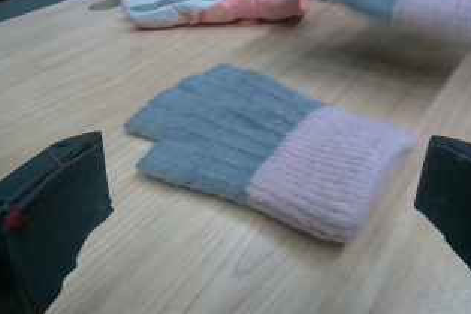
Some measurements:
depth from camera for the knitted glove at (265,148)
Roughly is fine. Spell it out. One hundred sixty-nine millimetres.
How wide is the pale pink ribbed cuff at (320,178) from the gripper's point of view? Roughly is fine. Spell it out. Fifty-two millimetres.
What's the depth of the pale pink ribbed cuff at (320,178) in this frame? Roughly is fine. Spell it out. One hundred forty-five millimetres.
